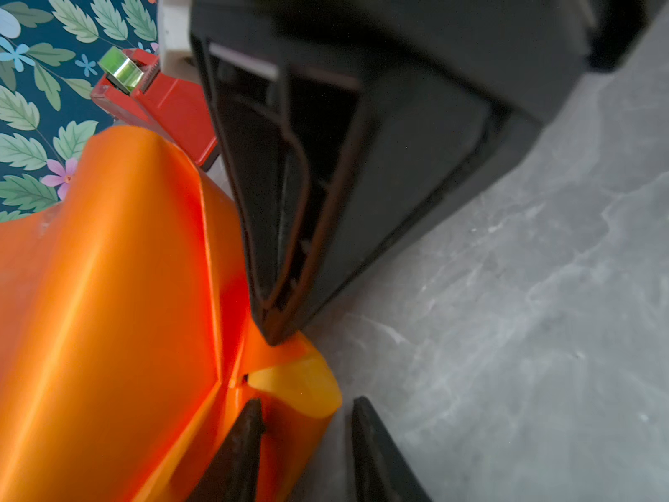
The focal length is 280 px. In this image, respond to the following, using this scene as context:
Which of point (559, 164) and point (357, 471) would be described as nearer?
point (357, 471)

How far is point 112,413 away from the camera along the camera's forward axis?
2.81 inches

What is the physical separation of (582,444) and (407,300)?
0.193 ft

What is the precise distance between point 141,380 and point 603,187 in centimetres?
16.0

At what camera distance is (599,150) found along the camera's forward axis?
108 millimetres

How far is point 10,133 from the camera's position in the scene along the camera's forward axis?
1.142 feet

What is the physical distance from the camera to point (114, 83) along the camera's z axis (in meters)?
0.226

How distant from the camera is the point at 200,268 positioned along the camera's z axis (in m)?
0.102

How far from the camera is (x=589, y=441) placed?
80 mm

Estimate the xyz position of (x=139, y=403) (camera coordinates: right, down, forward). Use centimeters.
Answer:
(-5.7, 4.2, 7.7)

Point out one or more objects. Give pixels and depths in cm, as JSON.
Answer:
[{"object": "red tape dispenser", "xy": [166, 103], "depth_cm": 19.3}]

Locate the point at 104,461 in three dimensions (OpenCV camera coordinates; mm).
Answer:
(-61, 52, 69)

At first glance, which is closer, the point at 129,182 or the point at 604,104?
the point at 129,182

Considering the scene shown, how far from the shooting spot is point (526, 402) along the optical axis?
8.8cm

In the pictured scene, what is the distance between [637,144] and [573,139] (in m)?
0.017

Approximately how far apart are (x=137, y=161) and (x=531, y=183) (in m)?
0.145

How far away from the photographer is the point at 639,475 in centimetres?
7.5
